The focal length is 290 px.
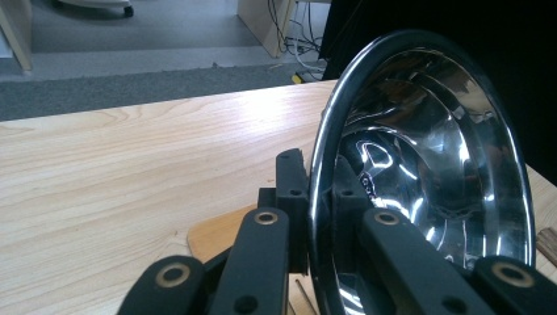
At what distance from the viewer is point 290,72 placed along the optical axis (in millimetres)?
1584

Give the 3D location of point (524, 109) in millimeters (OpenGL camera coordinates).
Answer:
(856, 167, -986)

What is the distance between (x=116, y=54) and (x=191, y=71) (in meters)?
0.353

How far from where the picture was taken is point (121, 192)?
247mm

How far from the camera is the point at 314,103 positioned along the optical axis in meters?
0.404

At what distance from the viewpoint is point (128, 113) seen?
31.0 centimetres

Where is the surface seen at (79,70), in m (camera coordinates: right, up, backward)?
(-0.861, 0.375, -1.216)

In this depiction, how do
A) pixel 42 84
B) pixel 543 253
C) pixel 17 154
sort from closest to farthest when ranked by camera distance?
pixel 17 154 → pixel 543 253 → pixel 42 84

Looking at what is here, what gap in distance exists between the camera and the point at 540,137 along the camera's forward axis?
3.165 feet

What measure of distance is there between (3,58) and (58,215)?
1.293 meters

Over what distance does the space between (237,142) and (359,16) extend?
1.207 meters

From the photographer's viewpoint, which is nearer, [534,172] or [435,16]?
[534,172]

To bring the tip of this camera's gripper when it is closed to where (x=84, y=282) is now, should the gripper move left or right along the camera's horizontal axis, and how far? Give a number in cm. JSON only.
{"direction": "left", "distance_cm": 14.5}

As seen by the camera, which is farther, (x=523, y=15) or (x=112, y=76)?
(x=112, y=76)

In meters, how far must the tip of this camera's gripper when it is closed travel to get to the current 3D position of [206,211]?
0.164

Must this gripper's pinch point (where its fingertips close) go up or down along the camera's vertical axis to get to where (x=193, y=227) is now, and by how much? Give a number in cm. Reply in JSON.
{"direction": "down", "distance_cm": 5.2}

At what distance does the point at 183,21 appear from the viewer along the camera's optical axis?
1.689m

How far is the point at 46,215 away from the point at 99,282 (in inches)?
2.87

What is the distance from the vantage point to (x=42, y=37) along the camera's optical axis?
1302mm

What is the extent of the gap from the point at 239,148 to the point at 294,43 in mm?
1616

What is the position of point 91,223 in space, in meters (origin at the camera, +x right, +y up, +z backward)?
(-0.149, -0.053, -0.223)

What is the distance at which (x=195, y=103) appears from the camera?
0.347m

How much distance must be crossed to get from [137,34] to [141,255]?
5.236 feet

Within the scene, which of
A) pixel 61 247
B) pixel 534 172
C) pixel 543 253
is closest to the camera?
pixel 61 247

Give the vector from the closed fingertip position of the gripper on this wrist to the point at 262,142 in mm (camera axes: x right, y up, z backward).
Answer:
(-29, 24, -213)

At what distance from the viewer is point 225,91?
1343 mm

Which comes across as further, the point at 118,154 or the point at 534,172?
the point at 534,172
